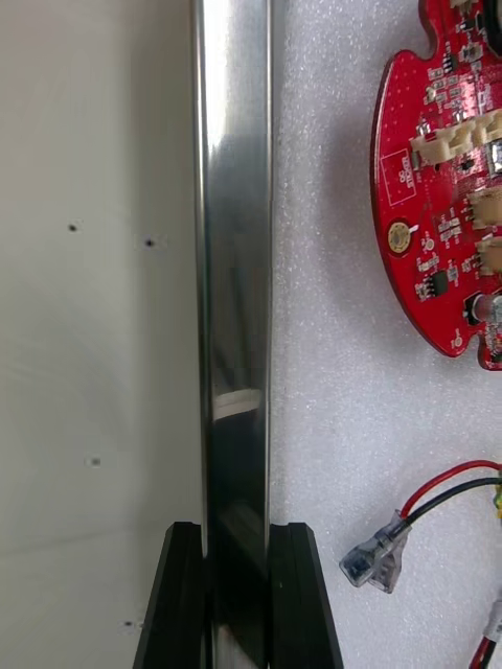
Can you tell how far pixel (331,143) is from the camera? 11.2 cm
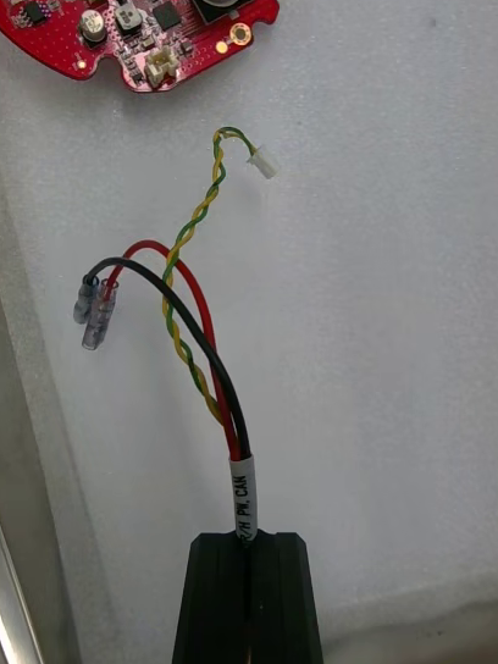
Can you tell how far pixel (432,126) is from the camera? 15.3 cm
